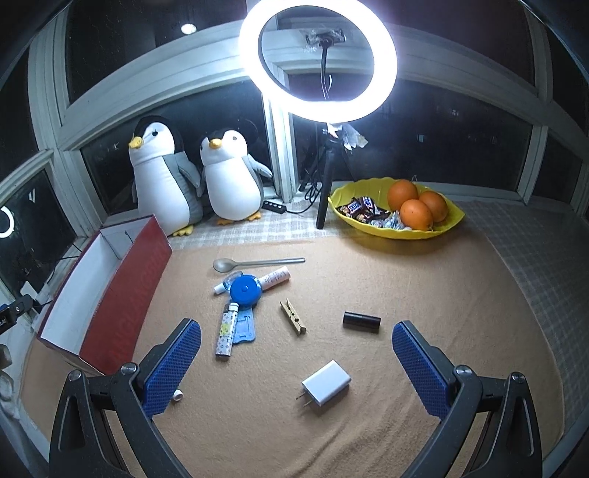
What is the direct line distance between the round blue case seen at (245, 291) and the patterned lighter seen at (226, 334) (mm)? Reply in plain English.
The round blue case seen at (245, 291) and the patterned lighter seen at (226, 334) are 73mm apart.
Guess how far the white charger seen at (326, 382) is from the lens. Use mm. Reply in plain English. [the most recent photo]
The depth of the white charger seen at (326, 382) is 227mm.
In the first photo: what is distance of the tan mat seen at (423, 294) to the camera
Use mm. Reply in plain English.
As far as I can tell, the tan mat seen at (423, 294) is 322mm from the camera.
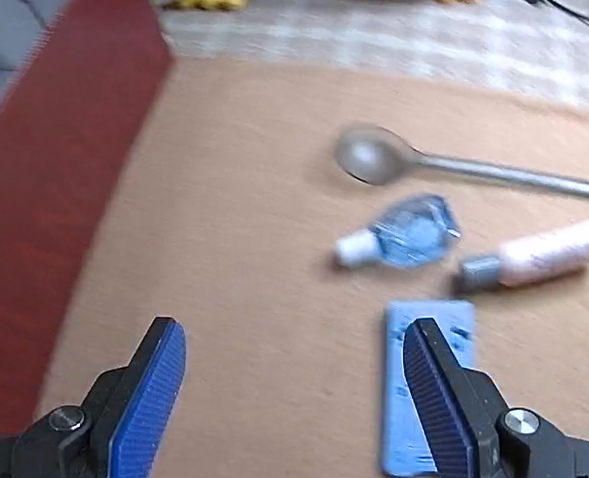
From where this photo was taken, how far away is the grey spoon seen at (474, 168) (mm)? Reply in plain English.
In camera coordinates, the grey spoon seen at (474, 168) has a depth of 233mm.
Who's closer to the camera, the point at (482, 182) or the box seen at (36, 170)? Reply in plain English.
In the comparison between the point at (482, 182) and the box seen at (36, 170), the closer to the camera is the box seen at (36, 170).
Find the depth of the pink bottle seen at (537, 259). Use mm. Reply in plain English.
The pink bottle seen at (537, 259) lies at roughly 192mm from the camera.
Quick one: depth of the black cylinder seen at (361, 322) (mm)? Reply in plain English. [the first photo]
The depth of the black cylinder seen at (361, 322) is 291mm.
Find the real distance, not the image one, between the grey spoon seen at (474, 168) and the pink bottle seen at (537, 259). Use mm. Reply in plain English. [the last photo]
The vector from the grey spoon seen at (474, 168) to the pink bottle seen at (537, 259) has a length of 63mm.
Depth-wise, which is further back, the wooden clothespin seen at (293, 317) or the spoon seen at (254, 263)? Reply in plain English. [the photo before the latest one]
Between the wooden clothespin seen at (293, 317) and the spoon seen at (254, 263), the greater distance from the camera belongs to the spoon.
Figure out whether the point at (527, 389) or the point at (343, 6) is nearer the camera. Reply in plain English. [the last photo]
Depth-wise, of the point at (343, 6) and the point at (527, 389), the nearer is the point at (527, 389).
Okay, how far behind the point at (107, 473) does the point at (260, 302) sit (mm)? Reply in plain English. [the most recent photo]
The additional distance from the camera to the point at (260, 302), beyond the point at (107, 473), is 156mm.
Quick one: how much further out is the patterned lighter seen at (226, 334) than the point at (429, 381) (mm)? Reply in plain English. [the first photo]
How much farther the patterned lighter seen at (226, 334) is than the point at (429, 381) from the camera: 223mm.
